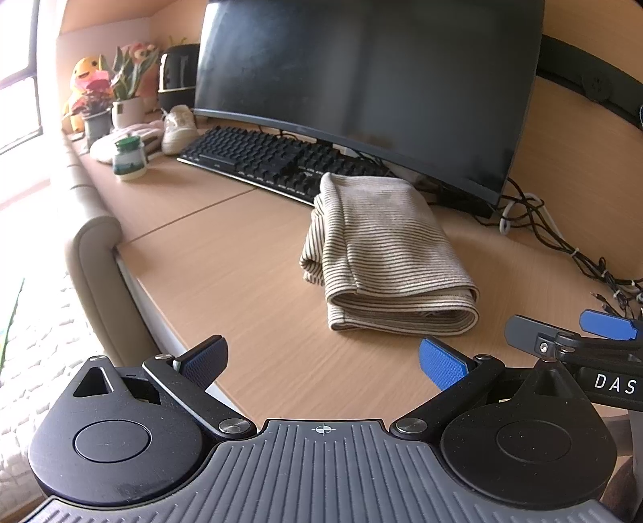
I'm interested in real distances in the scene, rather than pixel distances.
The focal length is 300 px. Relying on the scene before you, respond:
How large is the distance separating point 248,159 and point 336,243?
0.322 meters

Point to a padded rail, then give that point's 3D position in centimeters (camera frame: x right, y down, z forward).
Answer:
[97,258], at (-29.7, -0.8, 32.4)

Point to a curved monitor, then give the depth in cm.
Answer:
(362, 81), 39.1 cm

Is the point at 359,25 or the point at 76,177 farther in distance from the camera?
the point at 76,177

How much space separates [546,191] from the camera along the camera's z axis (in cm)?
42.6

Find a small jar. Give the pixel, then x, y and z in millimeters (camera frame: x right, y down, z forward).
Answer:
(129, 157), at (-376, -210, 485)

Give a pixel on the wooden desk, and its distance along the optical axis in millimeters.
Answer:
(225,250), 366 millimeters

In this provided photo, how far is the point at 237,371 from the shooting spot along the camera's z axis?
0.239 m

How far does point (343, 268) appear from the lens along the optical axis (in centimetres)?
27.6

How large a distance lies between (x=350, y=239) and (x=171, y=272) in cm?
20.7

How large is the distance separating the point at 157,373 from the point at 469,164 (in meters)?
0.400

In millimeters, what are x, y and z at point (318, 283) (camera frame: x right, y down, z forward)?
(-1, 21, 325)

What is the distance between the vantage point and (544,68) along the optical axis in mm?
319

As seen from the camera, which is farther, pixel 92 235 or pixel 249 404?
pixel 92 235

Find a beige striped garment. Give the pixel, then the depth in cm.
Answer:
[386,250], 29.5 cm

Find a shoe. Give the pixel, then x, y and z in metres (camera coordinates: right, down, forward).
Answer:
[179, 127], at (-0.332, -0.323, 0.611)

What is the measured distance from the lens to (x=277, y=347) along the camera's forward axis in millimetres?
263

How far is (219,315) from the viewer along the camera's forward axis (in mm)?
285

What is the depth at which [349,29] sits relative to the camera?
359mm

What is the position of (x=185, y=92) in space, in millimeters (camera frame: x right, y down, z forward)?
(-403, -517, 742)

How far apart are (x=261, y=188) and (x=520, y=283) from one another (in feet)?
1.434

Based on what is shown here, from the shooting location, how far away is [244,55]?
19.41 inches

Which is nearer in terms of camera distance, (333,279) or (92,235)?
(333,279)
